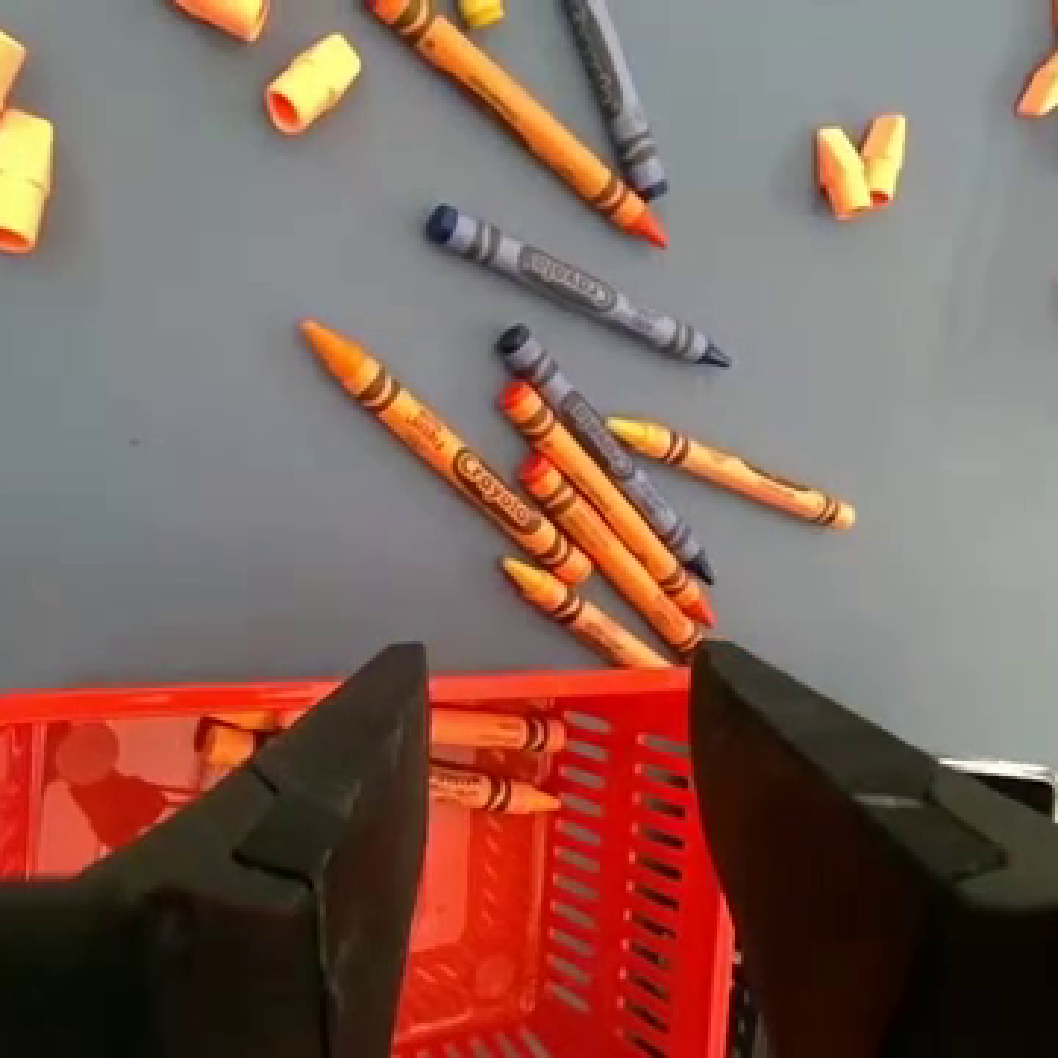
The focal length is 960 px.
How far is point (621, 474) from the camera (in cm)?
24.0
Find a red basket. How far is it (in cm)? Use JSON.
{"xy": [571, 930], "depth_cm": 23.6}
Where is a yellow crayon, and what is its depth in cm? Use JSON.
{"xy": [648, 439], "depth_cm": 24.3}
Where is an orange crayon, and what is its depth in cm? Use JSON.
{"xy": [348, 362], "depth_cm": 20.3}
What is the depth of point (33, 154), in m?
0.17
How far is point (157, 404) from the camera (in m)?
0.19
